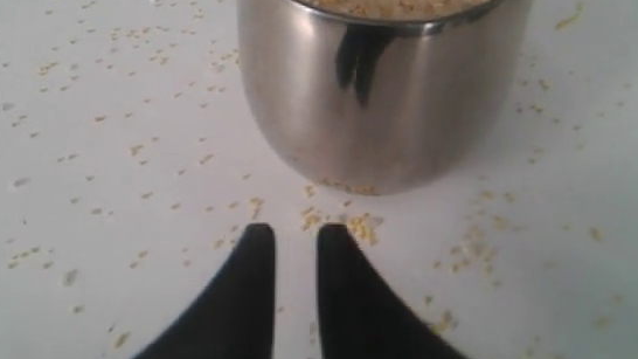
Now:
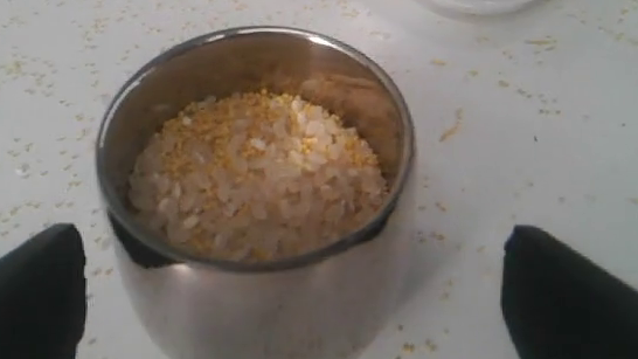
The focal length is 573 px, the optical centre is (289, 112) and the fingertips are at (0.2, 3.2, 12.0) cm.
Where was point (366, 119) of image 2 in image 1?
out of view
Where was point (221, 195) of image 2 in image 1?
out of view
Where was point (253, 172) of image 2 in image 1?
out of view
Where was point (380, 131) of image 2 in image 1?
out of view
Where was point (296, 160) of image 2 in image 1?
out of view
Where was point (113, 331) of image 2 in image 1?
[223, 132]
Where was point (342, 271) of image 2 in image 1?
[443, 54]
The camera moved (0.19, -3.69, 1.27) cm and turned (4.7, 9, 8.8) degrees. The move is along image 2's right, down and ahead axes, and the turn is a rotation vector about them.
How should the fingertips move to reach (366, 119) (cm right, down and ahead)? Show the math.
Match in image 1: out of view, so can't triangulate
Depth ≈ 15.2 cm
Right of the camera = (x − centre x) × depth / focal length = (366 − 289) × 15.2 / 573 = 2.0 cm
Down from the camera = (y − centre y) × depth / focal length = (119 − 112) × 15.2 / 573 = 0.2 cm
From the fingertips = (right, down, depth) − fingertips = (2.0, 0.2, 15.2) − (0.2, 3.2, 12.0) = (1.8, -3.0, 3.2) cm
Between the fingers? no
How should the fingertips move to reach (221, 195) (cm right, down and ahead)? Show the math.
Match in image 1: out of view, so can't triangulate
Depth ≈ 13.4 cm
Right of the camera = (x − centre x) × depth / focal length = (221 − 289) × 13.4 / 573 = -1.6 cm
Down from the camera = (y − centre y) × depth / focal length = (195 − 112) × 13.4 / 573 = 1.9 cm
From the fingertips = (right, down, depth) − fingertips = (-1.6, 1.9, 13.4) − (0.2, 3.2, 12.0) = (-1.8, -1.3, 1.4) cm
Between the fingers? no
